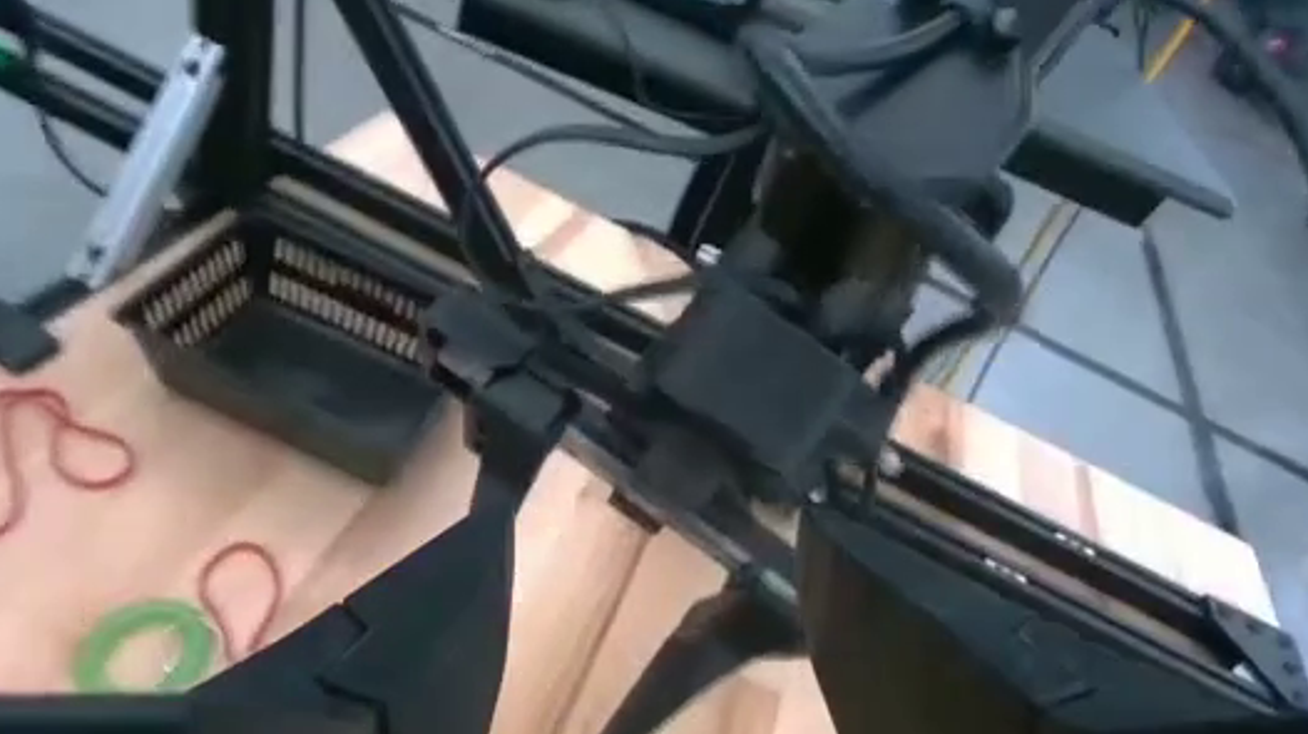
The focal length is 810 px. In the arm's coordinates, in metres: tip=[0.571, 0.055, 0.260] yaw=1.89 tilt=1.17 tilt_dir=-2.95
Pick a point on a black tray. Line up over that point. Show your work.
Black tray: at (272, 327)
Where the gripper would land: below the image
Error right in the image ~ -0.128 m
Error up in the image ~ 0.292 m
Image right, in the arm's axes = (cos(yaw), sin(yaw)) = (cos(1.89), sin(1.89)) = (-0.314, 0.949)
Image up, in the arm's axes = (-sin(yaw), cos(yaw)) = (-0.949, -0.314)
Move = error right * image right + error up * image up = -0.128 * (-0.314, 0.949) + 0.292 * (-0.949, -0.314) = (-0.237, -0.213) m
Goal = tip + move = (0.571, 0.055) + (-0.237, -0.213) = (0.334, -0.158) m
Distance to move = sqrt((-0.237)**2 + (-0.213)**2) = 0.319 m
Lined up to begin with (within 0.02 m)? 0.319 >= 0.02, so no
